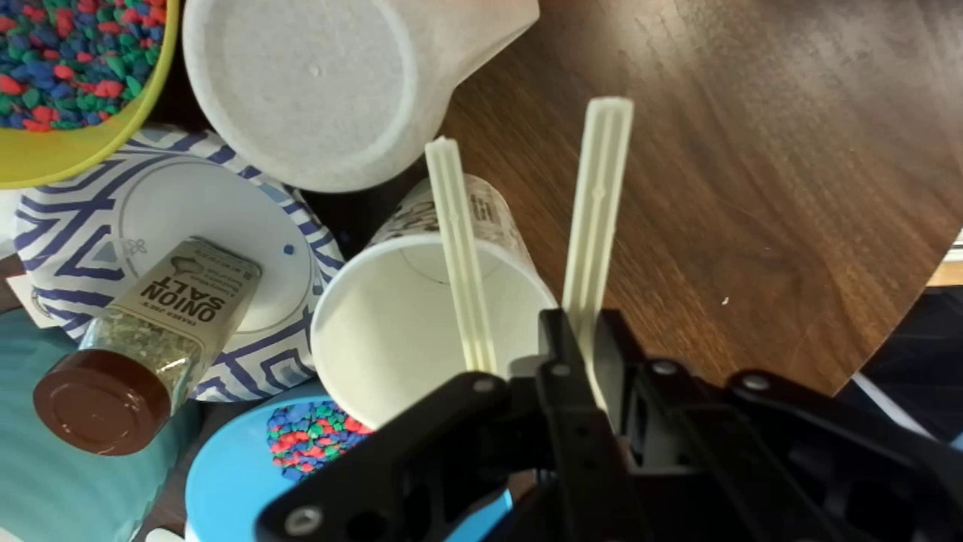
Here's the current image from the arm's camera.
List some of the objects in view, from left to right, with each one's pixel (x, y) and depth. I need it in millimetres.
1. yellow bowl: [29, 159]; 211 mm
2. blue bowl: [51, 488]; 232 mm
3. colorful pebble: [65, 64]; 213 mm
4. patterned paper plate: [81, 241]; 262 mm
5. blue bowl: [233, 476]; 318 mm
6. colorful pebble: [302, 438]; 329 mm
7. white plastic pitcher: [332, 95]; 160 mm

